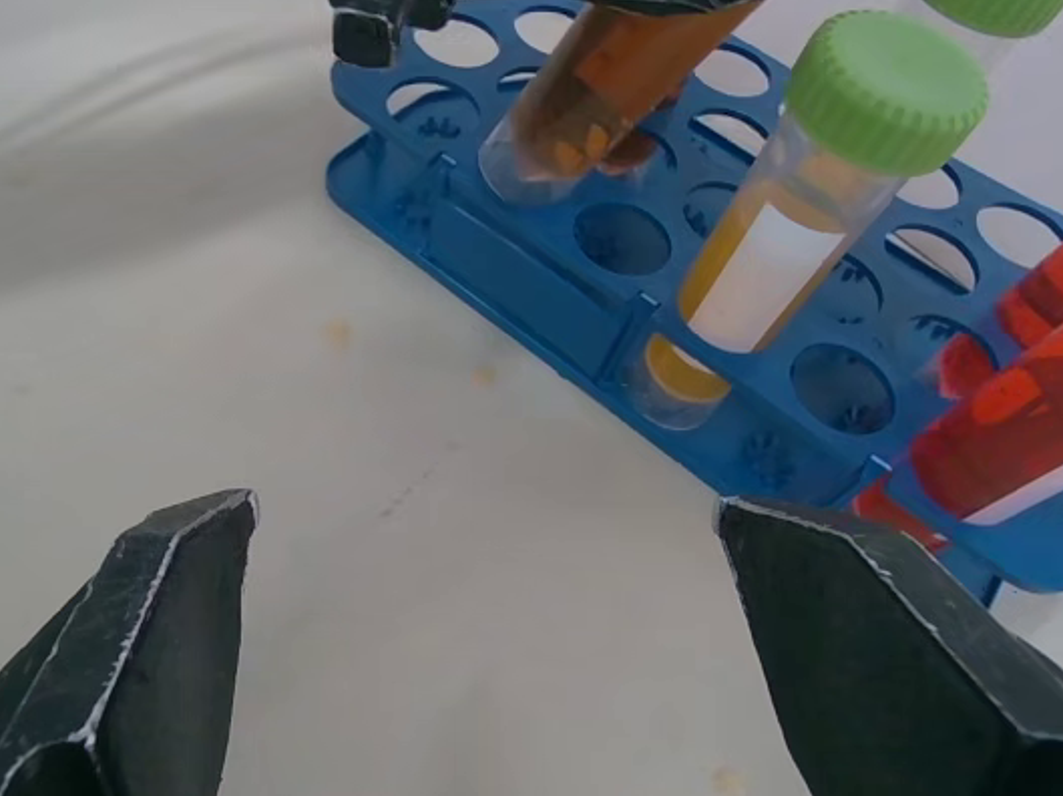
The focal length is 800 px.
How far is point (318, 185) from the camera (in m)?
0.280
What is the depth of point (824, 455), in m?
0.205
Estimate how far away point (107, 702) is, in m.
0.059
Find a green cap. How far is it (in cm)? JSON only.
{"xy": [887, 93], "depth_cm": 13.7}
